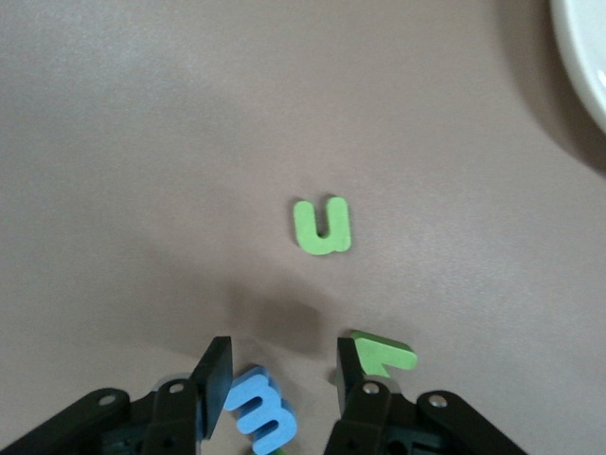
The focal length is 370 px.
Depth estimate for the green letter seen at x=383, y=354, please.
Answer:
Approx. 166 mm.
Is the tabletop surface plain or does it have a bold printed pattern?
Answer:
The tabletop is plain, with no bold printed pattern.
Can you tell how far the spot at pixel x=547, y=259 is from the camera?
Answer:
Approx. 173 mm.
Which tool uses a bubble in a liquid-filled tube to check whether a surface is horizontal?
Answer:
A spirit level
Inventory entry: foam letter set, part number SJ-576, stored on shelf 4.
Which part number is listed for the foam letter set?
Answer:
SJ-576
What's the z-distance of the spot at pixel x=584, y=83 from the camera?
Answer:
Approx. 145 mm.
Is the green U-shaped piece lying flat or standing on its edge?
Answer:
It is lying flat on the surface.
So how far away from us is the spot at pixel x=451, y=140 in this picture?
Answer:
Approx. 164 mm.
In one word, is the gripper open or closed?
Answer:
Open
